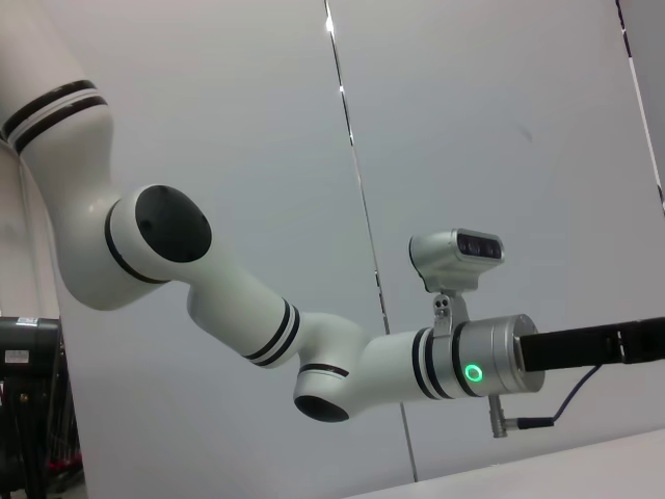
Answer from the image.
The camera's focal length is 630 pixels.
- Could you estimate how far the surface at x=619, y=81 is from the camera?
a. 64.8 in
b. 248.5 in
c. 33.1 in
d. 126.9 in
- c. 33.1 in
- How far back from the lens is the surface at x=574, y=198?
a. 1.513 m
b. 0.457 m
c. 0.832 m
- c. 0.832 m
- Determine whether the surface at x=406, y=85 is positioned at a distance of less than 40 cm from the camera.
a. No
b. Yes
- a. No
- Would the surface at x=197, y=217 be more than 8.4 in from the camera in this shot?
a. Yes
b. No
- a. Yes
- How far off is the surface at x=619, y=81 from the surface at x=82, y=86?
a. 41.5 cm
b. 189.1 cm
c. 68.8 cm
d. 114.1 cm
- c. 68.8 cm
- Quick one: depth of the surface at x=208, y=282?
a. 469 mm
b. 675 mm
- a. 469 mm
